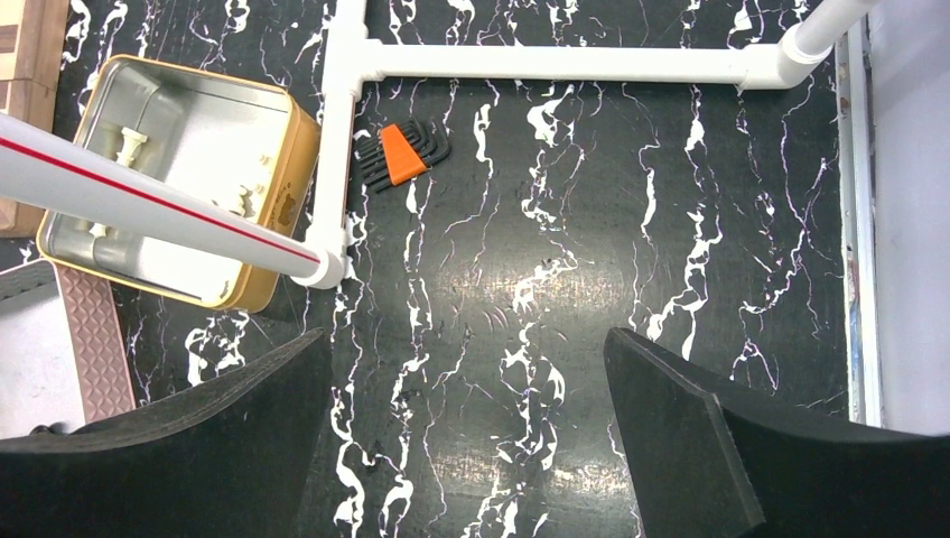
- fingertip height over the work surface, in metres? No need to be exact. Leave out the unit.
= 0.25
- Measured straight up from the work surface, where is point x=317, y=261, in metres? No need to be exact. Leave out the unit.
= 0.06
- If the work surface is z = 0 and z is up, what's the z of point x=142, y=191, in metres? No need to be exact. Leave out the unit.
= 0.23
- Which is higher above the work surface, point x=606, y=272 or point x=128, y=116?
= point x=128, y=116
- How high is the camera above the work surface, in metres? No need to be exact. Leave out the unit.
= 0.40
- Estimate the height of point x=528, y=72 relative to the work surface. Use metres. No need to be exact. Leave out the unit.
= 0.02
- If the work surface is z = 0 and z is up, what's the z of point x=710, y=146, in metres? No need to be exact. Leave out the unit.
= 0.00
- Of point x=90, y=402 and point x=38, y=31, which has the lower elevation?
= point x=38, y=31
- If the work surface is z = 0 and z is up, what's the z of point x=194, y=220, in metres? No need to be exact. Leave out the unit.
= 0.19
